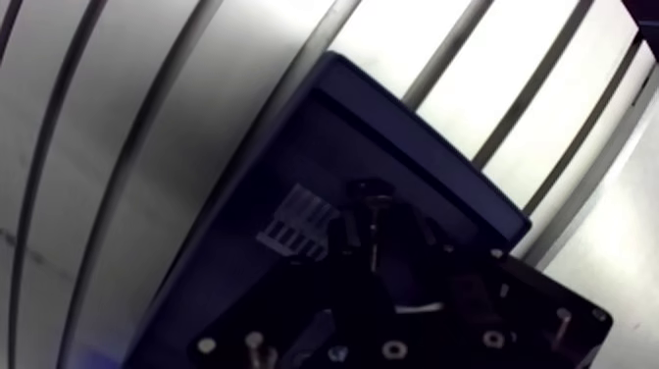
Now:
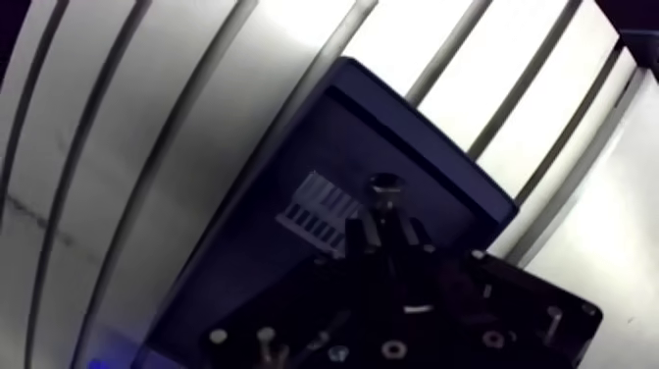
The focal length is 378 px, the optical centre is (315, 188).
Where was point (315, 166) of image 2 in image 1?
[300, 176]
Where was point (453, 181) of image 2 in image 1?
[459, 195]
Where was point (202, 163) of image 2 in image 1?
[172, 176]
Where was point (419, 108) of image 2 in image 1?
[419, 111]
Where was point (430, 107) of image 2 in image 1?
[433, 106]
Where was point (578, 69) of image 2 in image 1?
[595, 64]
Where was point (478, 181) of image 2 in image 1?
[484, 193]
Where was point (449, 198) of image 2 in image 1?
[453, 211]
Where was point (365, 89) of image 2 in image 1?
[356, 92]
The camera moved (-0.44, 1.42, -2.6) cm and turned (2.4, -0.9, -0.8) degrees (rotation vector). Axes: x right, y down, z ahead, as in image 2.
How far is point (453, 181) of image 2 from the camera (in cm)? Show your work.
In image 1: (459, 195)
Lens distortion: too large to triangulate
Depth by eye ≈ 18.0 cm
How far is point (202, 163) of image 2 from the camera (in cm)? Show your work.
In image 1: (172, 176)
Lens distortion: too large to triangulate
Depth by eye ≈ 20.0 cm
